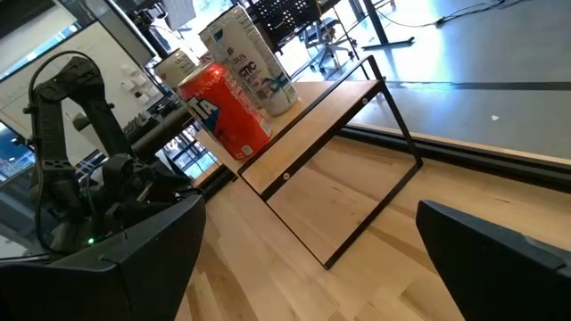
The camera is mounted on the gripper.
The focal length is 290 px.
Input: Quick check: fingertips to the red canned beverage near (220, 106), along the approach axis, how far? Tell me briefly.
Output: Close to 9.5 inches.
Input: Before approaching the can near (230, 37), how far must I move horizontally and vertically to be lined up? Tell me briefly.
Output: Needs 3.5 inches to the left and 3.0 inches up to point at the can near (230, 37).
Input: To center the gripper on the red canned beverage near (220, 106), go left or right? Tell me briefly.
Output: The answer is left.
Input: Distance from the jaw tips to the can near (230, 37) along the approach axis? Tell me briefly.
Output: Looks like 12.4 inches.
